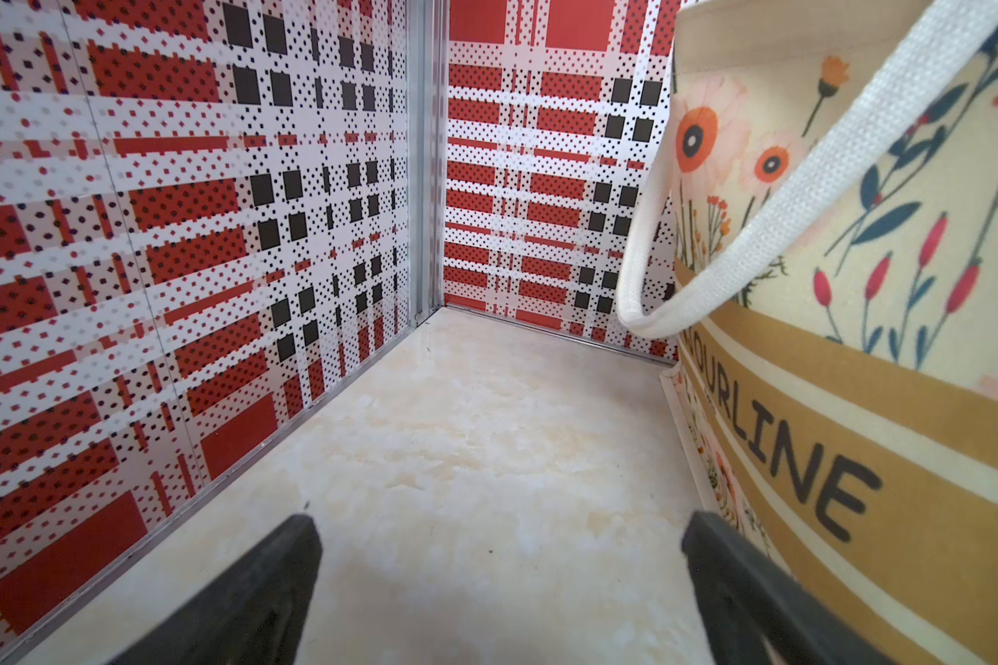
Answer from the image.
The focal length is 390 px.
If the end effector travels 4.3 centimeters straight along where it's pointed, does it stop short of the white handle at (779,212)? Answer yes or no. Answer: yes
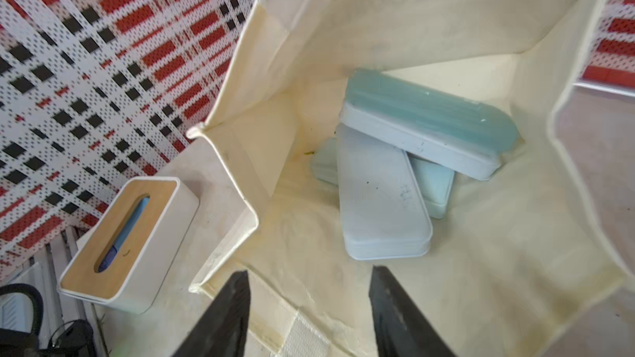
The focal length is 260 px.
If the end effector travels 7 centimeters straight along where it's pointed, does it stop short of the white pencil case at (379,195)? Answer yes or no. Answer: yes
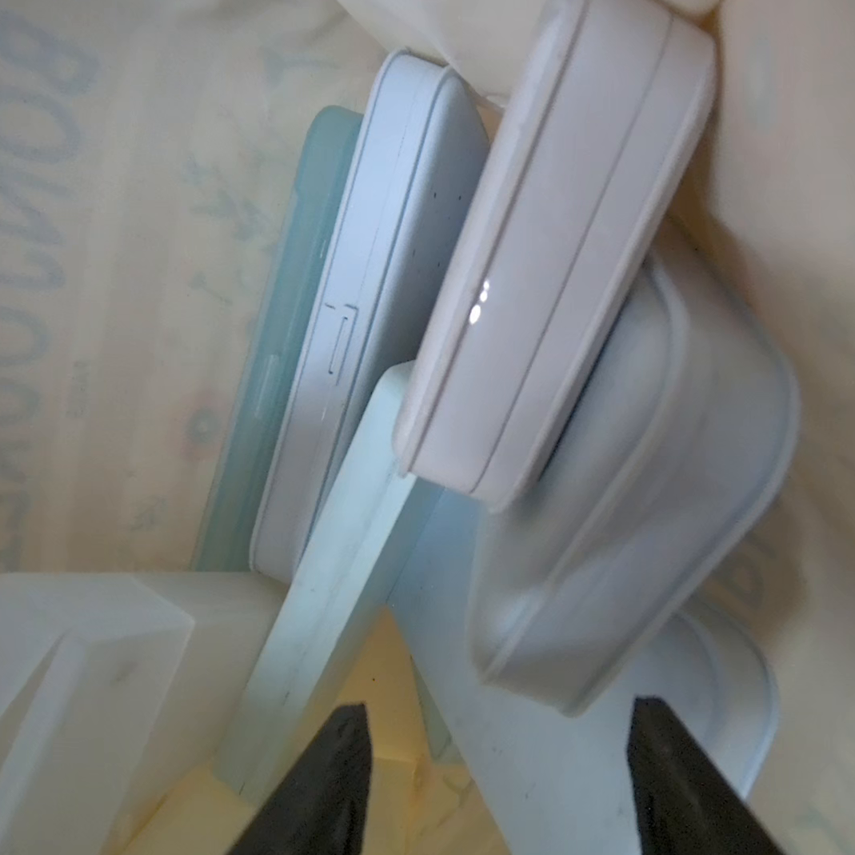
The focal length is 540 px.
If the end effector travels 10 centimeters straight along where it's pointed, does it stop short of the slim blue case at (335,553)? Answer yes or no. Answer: no
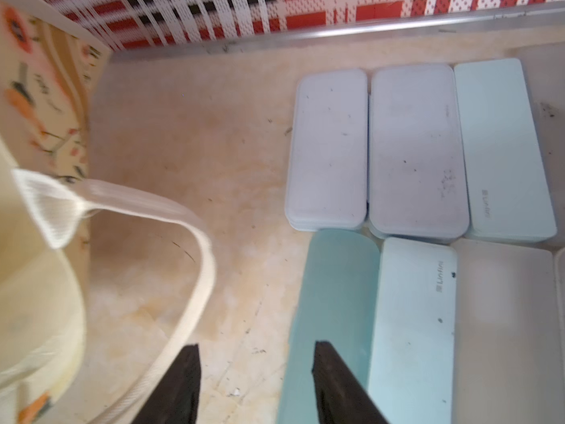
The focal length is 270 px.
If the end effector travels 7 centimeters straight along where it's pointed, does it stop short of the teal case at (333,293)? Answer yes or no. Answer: yes
